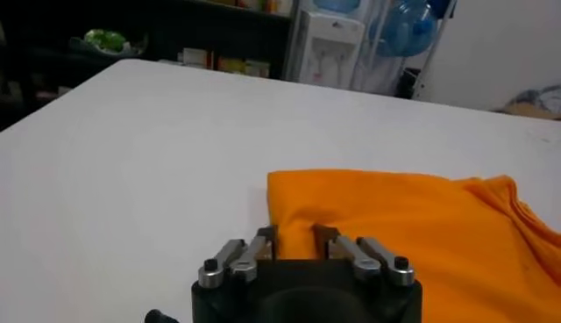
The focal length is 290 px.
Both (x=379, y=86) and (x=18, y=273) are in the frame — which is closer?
(x=18, y=273)

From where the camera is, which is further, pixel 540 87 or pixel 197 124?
pixel 540 87

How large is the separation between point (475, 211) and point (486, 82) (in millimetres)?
2235

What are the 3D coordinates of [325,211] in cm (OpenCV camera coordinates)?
(4.2, 4.2, 26.9)

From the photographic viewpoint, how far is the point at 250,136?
37.9cm

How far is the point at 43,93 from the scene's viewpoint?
1722mm

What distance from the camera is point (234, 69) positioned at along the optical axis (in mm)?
1746

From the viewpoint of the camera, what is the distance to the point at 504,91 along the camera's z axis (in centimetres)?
206.5

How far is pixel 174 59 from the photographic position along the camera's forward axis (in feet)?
5.886

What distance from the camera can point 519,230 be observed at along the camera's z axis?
275 mm

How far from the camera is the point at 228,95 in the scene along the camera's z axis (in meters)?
0.496

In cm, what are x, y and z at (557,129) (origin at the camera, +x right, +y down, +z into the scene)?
(64.8, -8.6, 67.1)

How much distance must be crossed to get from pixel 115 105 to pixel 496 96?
2.496 meters

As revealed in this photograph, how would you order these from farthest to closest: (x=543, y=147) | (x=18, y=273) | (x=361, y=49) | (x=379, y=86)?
(x=379, y=86)
(x=361, y=49)
(x=543, y=147)
(x=18, y=273)

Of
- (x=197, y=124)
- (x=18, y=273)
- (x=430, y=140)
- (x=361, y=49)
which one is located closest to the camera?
(x=18, y=273)

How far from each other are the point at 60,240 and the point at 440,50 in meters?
2.221

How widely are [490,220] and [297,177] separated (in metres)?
0.188

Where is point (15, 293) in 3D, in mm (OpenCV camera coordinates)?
(-152, 73, 165)

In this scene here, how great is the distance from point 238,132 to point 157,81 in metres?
0.217

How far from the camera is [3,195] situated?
0.738 ft

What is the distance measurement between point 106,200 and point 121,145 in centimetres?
9.3

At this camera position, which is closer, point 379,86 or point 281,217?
point 281,217

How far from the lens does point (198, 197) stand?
260 mm
